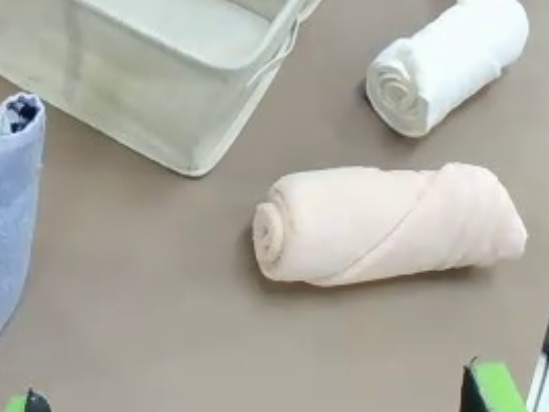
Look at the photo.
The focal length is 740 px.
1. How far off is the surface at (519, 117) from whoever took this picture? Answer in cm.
78.8 centimetres.
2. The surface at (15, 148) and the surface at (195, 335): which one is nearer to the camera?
The surface at (15, 148).
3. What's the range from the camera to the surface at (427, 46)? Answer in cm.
68.3 centimetres.
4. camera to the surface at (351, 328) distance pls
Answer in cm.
59.7 centimetres.
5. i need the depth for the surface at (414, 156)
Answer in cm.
71.0 centimetres.
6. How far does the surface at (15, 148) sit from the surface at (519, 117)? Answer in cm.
58.6 centimetres.
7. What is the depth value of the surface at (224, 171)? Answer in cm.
63.3 centimetres.
